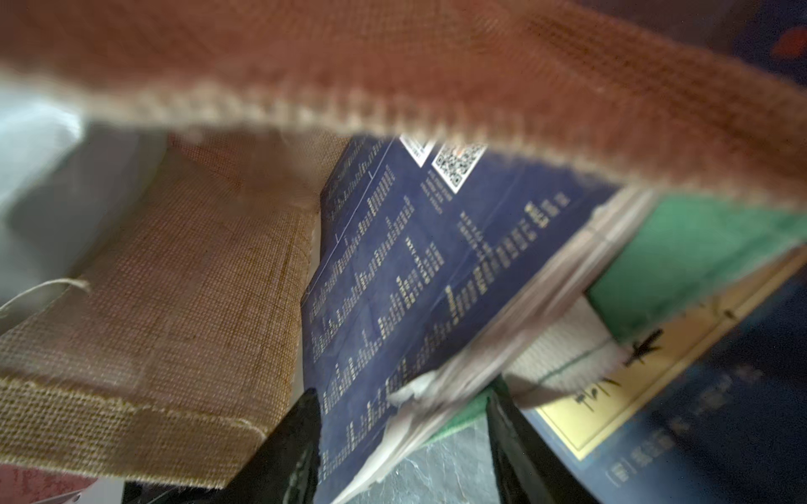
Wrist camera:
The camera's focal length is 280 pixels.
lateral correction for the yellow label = right
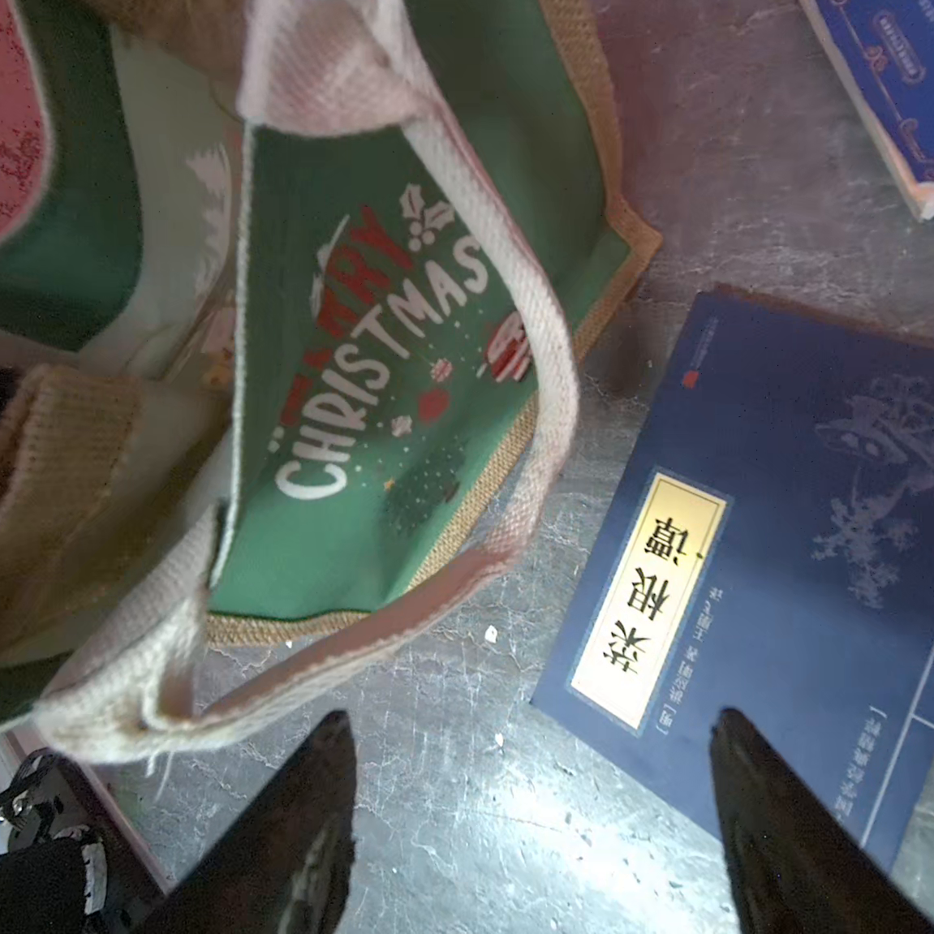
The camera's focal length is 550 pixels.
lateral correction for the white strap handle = left
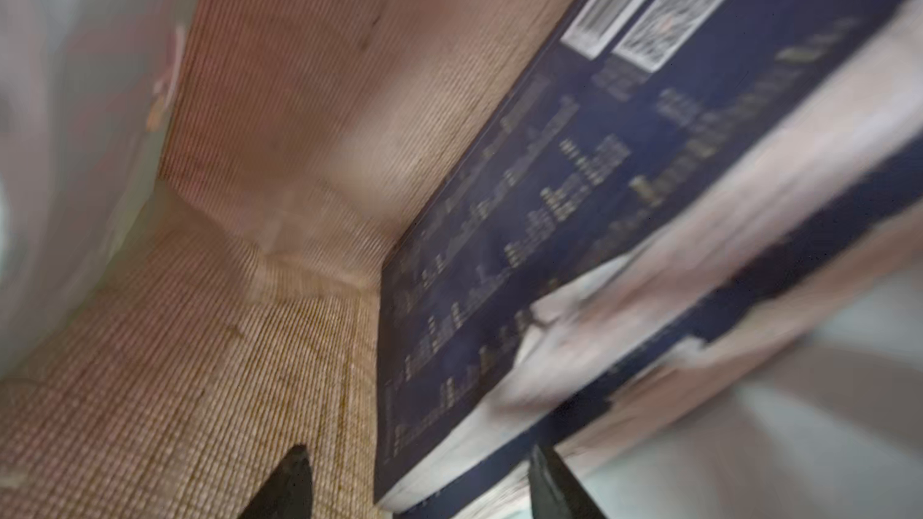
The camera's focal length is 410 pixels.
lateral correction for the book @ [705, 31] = right
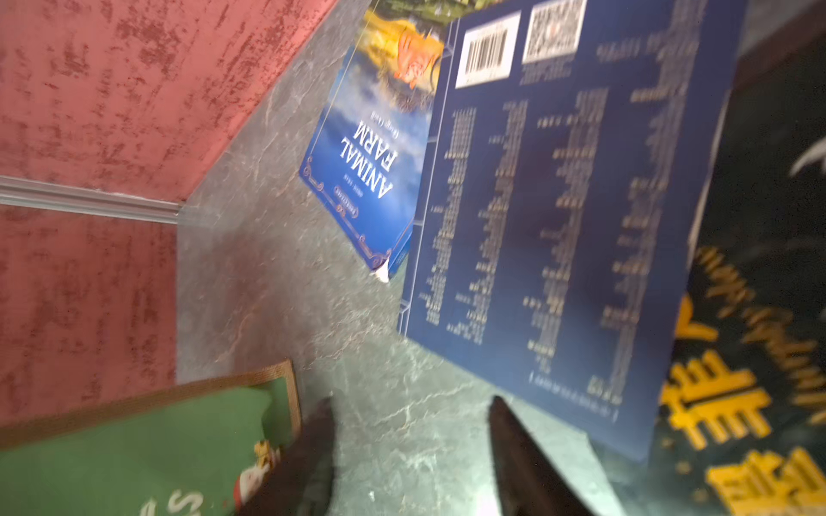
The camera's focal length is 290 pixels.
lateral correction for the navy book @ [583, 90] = right
